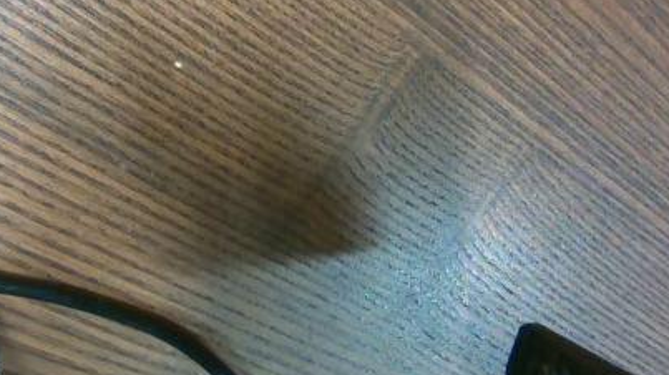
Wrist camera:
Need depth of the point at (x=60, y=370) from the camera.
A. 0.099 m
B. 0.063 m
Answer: A.
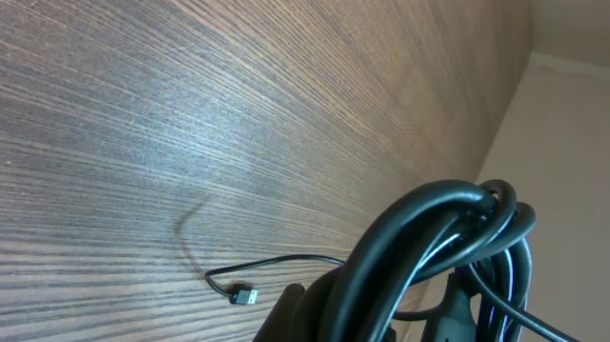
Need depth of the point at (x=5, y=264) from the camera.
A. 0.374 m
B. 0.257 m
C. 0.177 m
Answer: C.
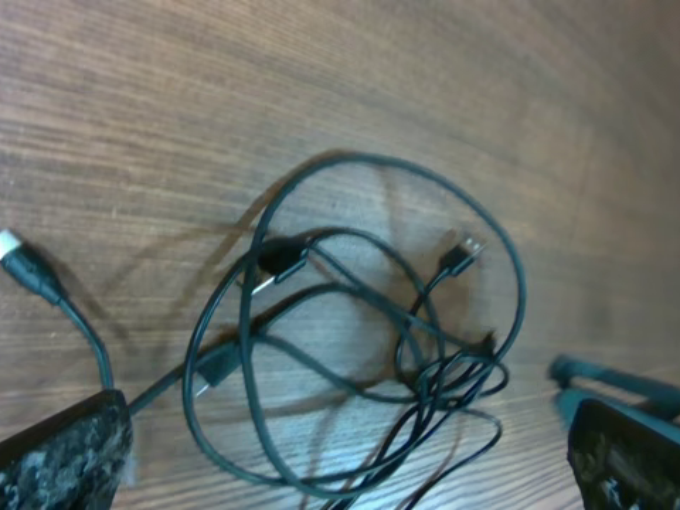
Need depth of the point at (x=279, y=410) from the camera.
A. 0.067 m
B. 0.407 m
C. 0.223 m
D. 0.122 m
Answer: C.
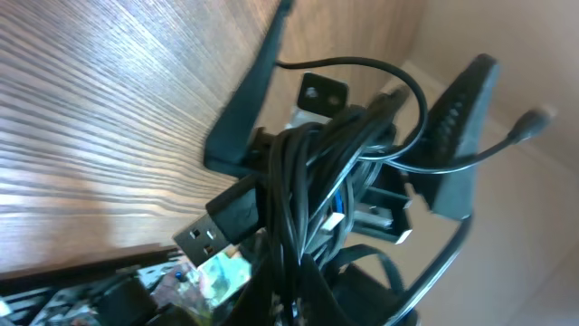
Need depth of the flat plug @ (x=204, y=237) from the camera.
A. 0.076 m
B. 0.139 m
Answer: B.
